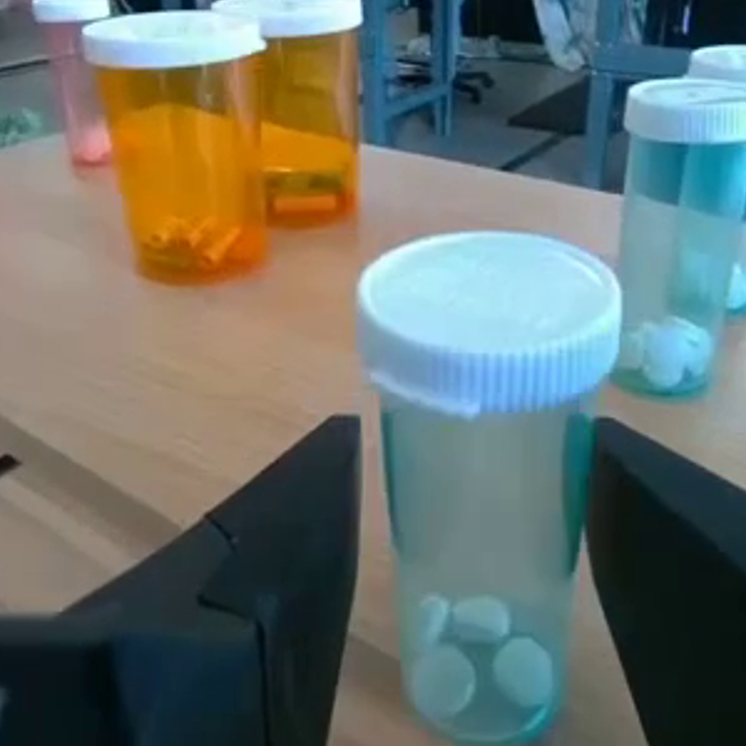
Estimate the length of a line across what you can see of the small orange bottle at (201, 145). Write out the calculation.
Physical size ~ 3.9 cm
Edge pixels: (112, 151), (258, 142)
Size in the image = sqrt((258 - 112)**2 + (151 - 142)**2) = 146 px
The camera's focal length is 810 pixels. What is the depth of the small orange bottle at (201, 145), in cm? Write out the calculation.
Depth = focal length * physical size / size in the image = 810 * 3.9 / 146 = 21.6 cm
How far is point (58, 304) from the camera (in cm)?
20.7
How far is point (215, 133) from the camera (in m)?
0.213
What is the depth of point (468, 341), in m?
0.084
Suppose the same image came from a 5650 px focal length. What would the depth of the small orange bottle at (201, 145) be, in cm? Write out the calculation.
Depth = focal length * physical size / size in the image = 5650 * 3.9 / 146 = 150.9 cm
